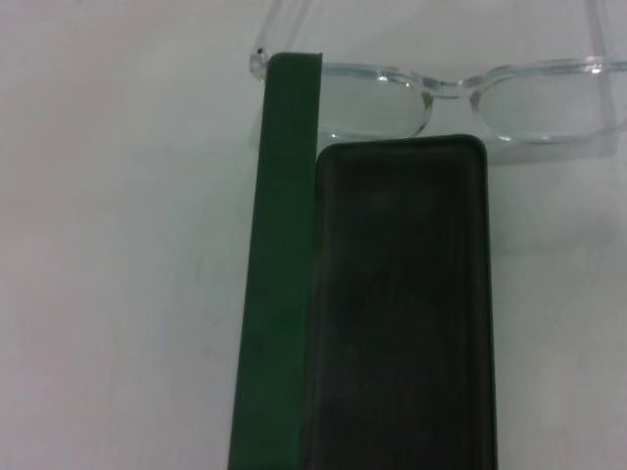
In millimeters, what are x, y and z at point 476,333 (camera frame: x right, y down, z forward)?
(56, 32, 200)

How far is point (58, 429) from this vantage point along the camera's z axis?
0.241 meters

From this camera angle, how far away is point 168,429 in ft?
0.751

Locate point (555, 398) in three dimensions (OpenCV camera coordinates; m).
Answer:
(0.082, 0.053, 0.198)

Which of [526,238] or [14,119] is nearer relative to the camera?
[526,238]

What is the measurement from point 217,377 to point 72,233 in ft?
0.323

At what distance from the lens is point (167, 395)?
0.233 m

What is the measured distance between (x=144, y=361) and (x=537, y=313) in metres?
0.150

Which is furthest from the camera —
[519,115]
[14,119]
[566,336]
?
[14,119]

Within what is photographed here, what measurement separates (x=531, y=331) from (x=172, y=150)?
168 mm

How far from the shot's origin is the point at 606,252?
0.208 meters

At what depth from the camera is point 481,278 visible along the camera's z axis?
20.6 cm

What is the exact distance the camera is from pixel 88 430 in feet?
0.778

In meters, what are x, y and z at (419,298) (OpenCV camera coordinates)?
(0.039, 0.021, 0.208)

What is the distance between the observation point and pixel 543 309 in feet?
0.680

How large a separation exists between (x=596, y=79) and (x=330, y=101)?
102mm

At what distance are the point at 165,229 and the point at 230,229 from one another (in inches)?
1.20

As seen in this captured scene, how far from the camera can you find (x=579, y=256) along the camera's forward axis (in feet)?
0.689

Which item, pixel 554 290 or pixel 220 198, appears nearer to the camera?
pixel 554 290

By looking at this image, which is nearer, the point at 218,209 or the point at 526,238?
the point at 526,238

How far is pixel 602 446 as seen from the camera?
19.0cm

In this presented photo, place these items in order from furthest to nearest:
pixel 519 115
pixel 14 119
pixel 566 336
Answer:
pixel 14 119, pixel 519 115, pixel 566 336

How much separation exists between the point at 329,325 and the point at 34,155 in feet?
0.571
